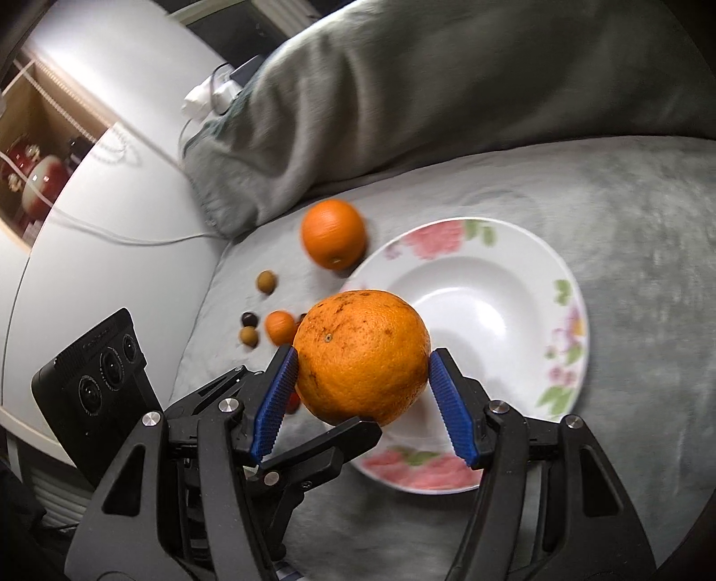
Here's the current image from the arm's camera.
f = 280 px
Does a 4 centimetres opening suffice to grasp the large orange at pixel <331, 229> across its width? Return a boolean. false
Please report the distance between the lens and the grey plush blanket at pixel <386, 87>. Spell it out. twenty-one centimetres
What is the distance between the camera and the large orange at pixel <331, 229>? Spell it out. twenty-four centimetres
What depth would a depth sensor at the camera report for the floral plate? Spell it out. sixteen centimetres
